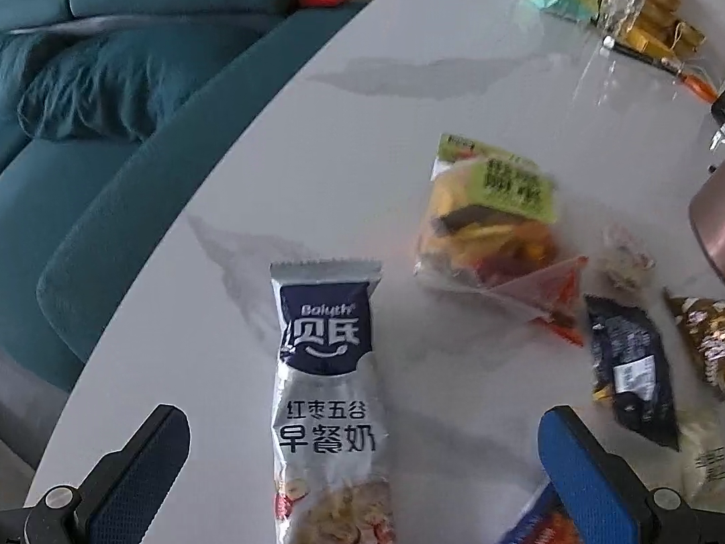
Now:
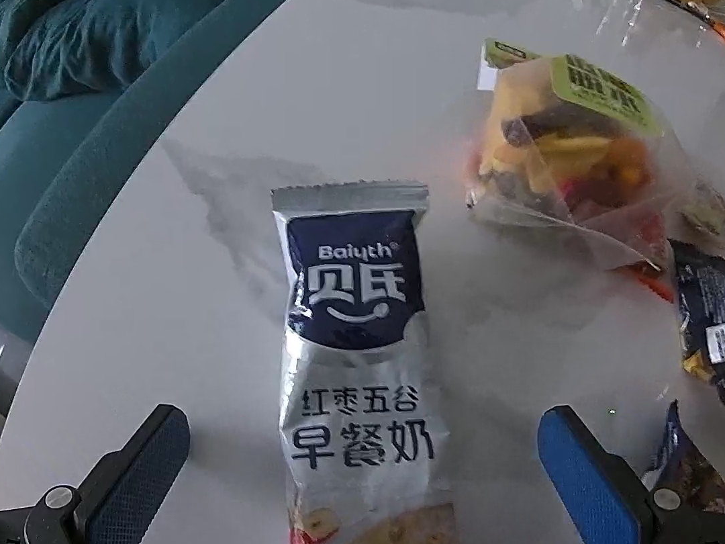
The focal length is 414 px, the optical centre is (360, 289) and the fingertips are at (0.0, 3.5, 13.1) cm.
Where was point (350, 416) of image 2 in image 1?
[319, 420]
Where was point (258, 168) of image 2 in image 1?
[262, 243]
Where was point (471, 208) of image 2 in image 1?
[416, 277]
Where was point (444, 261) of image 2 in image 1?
[394, 316]
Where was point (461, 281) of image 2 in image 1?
[406, 330]
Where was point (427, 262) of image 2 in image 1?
[379, 317]
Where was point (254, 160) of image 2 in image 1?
[260, 237]
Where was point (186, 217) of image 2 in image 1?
[204, 279]
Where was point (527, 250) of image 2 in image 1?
[460, 308]
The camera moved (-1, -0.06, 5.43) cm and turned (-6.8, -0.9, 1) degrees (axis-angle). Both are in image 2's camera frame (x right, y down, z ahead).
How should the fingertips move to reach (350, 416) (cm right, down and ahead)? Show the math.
Same point in image 1: (319, 420)
Lens distortion: small
Corrected for the turn = (319, 420) rotated by (6.8, 0.9, -1) degrees = (328, 368)
Shift in y = 368 - 416 = -48 px
Pixels from centre = 368 - 289 = 79 px
Depth = (focal length * move down - pixels from centre * move ahead) / shift = (414 * (-0.06) - 79 * 5.43) / (-48) = (-24.84 - 428.97) / (-48) = -453.81 / (-48) = 9.5 cm
Right of the camera = (x - centre x) * depth / focal length = (350 - 360) * 9.5 / 414 = -0.2 cm
Down from the camera = (y - centre y) * depth / focal length = (416 - 289) * 9.5 / 414 = 2.9 cm
From the fingertips = (right, down, depth) - fingertips = (-0.2, 2.9, 9.5) - (0.0, 3.5, 13.1) = (-0.2, -0.6, -3.6) cm
If I closed now, would that point be between the fingertips? maybe
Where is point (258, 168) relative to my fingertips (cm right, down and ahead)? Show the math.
Same point in image 1: (262, 243)
Lens distortion: too large to triangulate
Depth ~ 15.4 cm
Right of the camera ~ -4.0 cm
Down from the camera ~ -4.7 cm
From the fingertips = (right, down, depth) - fingertips = (-4.0, -4.7, 15.4) - (0.0, 3.5, 13.1) = (-4.0, -8.2, 2.3) cm
If I closed now, would that point be between the fingertips? no
